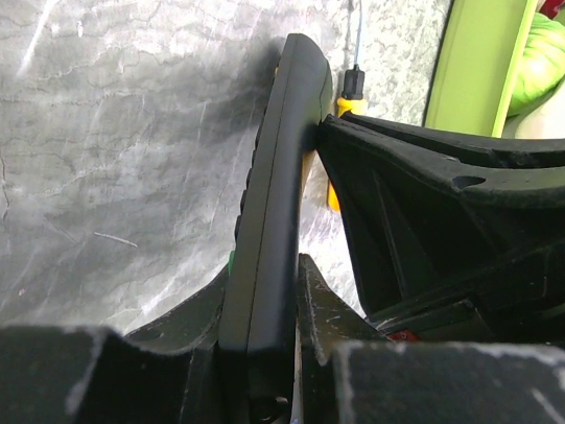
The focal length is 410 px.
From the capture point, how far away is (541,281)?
0.281ft

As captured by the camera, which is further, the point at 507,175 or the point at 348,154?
the point at 348,154

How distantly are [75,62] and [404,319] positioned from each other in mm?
137

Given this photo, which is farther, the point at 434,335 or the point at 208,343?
the point at 434,335

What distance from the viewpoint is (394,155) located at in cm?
12.9

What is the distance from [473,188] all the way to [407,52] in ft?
0.949

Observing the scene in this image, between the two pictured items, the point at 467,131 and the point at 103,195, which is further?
the point at 467,131

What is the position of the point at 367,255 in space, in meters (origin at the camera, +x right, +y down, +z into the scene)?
(0.032, 0.016, 0.153)

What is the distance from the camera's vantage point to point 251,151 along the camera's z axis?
220 mm

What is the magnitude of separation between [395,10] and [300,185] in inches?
9.91

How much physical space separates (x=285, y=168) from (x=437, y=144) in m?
0.057

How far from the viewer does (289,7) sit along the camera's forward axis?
0.704ft

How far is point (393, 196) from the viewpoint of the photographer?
136mm

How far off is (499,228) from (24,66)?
14.3 centimetres

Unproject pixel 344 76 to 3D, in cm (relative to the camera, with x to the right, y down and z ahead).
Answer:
(4.1, -8.9, 26.8)

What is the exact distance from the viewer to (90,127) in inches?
5.79

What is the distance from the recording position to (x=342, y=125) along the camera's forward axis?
157mm

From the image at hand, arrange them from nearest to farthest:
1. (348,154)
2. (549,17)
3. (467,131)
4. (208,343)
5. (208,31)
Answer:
(208,343) → (348,154) → (208,31) → (467,131) → (549,17)

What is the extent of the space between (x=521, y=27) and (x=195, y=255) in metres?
0.334

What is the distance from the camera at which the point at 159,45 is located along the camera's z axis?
0.160m

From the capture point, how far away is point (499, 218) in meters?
0.096

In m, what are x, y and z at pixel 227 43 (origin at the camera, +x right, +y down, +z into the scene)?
(-0.025, -0.077, 0.187)

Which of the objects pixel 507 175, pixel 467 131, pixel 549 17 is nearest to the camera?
pixel 507 175
